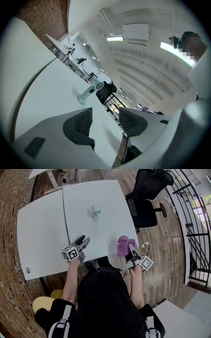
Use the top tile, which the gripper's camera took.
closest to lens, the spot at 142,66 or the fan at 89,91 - The fan at 89,91
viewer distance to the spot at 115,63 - 16 feet
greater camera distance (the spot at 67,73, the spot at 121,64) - The spot at 121,64
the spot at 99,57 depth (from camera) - 12 feet
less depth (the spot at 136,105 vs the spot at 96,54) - The spot at 96,54
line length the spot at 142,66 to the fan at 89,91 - 12 feet
